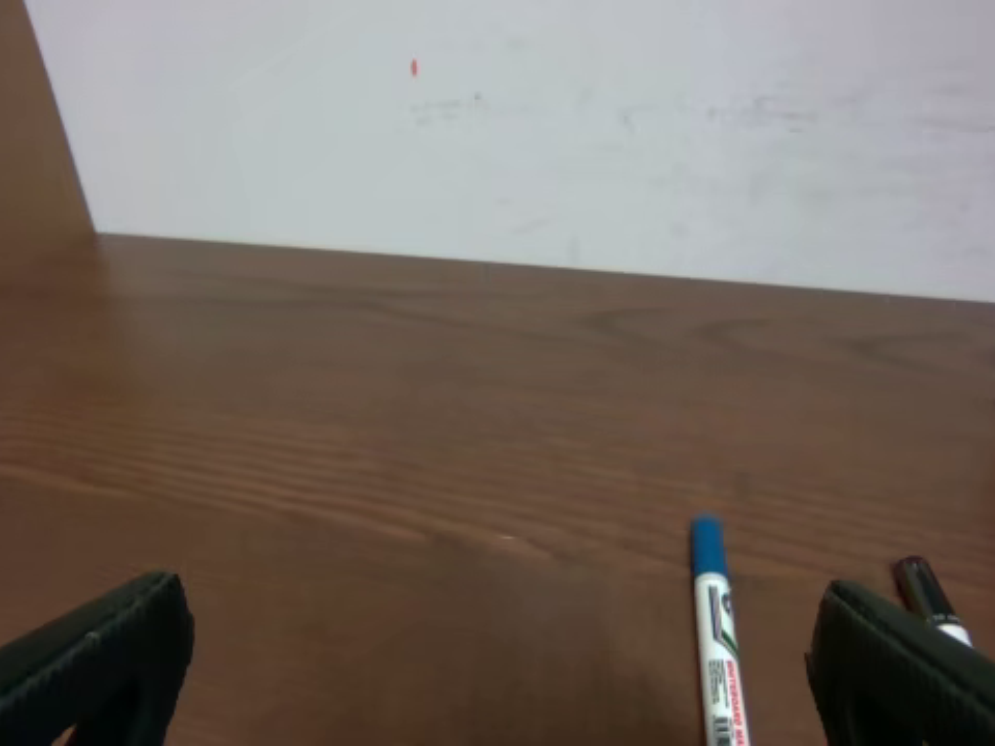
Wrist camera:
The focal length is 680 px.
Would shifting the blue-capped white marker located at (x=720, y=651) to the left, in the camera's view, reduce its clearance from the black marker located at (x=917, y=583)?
no
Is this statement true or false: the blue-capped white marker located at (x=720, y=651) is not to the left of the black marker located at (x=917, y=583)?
false
